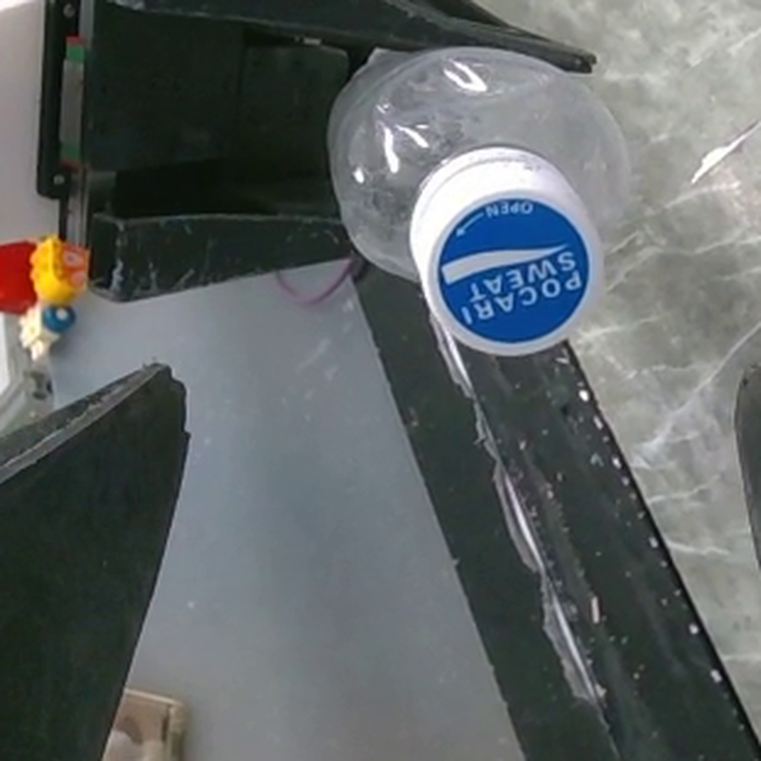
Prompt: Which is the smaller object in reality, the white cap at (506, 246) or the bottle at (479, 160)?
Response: the white cap

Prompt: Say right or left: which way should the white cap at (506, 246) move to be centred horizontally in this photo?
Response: left

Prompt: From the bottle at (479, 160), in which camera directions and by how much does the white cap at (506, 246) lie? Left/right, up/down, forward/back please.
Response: 0.2 inches right; 0.6 inches down; 0.4 inches back

